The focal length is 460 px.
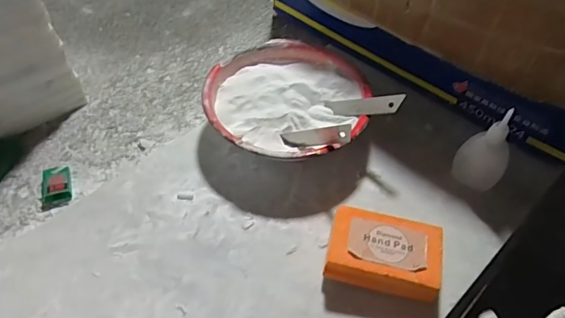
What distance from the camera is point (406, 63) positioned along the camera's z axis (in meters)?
0.528

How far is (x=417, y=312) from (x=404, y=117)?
0.739 ft

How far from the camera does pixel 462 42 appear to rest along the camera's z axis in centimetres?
45.3

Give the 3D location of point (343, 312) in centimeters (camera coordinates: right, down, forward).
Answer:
(5.0, 12.7, 38.5)

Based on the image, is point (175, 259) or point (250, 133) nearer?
point (175, 259)

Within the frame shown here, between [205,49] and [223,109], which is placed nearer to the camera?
[223,109]

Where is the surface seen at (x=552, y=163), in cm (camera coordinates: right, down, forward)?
(27.7, 0.5, 47.3)

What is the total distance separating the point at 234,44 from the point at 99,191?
269 mm

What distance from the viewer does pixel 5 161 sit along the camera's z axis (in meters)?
0.483

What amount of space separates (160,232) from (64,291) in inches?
3.51

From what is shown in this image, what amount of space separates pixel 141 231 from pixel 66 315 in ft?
0.291

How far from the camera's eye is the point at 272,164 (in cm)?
47.7

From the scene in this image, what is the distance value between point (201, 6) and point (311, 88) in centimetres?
26.5

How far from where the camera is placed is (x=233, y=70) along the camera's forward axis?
1.667 ft

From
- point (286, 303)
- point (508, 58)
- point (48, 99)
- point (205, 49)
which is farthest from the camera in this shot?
point (205, 49)

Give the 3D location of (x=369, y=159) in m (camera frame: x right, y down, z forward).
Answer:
(0.091, 0.000, 0.482)

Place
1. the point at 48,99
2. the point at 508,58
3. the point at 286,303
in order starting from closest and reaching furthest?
the point at 286,303 < the point at 508,58 < the point at 48,99

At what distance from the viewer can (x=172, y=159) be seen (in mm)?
478

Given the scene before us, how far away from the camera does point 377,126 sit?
51.3cm

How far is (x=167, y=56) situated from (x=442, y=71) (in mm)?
336

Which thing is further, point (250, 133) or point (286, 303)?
point (250, 133)

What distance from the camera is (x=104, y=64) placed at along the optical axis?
1.917ft

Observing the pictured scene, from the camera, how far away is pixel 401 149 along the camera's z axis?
497 mm
